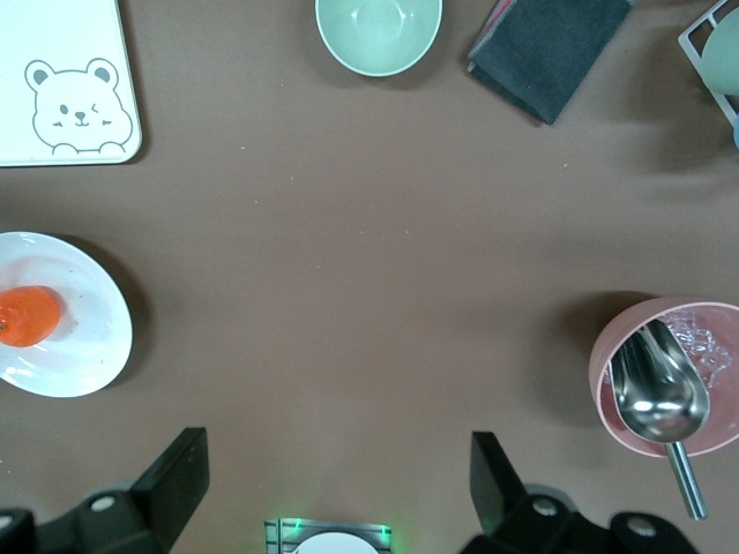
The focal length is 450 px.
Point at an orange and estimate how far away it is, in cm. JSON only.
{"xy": [25, 315], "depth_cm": 52.9}
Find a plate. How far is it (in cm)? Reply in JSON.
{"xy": [87, 359], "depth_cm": 59.1}
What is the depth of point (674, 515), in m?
0.664
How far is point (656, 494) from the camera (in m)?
0.654
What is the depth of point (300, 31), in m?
0.476
